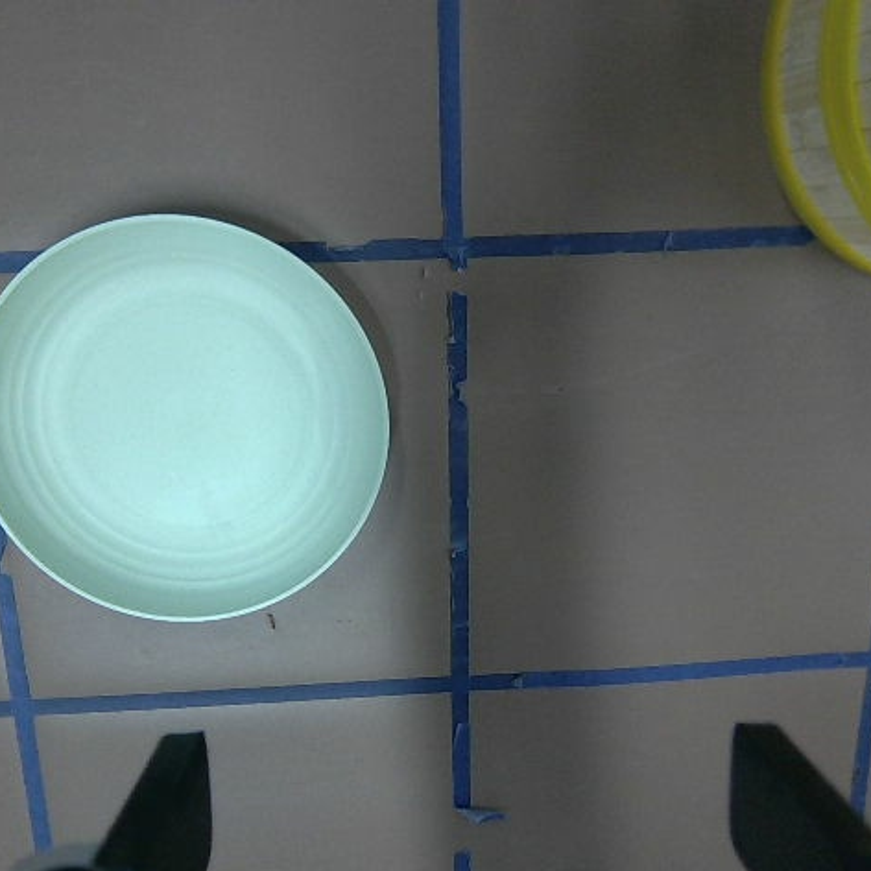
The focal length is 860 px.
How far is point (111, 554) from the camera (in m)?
0.440
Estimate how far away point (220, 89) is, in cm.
39.5
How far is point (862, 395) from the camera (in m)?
0.450
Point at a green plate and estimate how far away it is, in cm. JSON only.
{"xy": [178, 406], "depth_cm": 42.7}
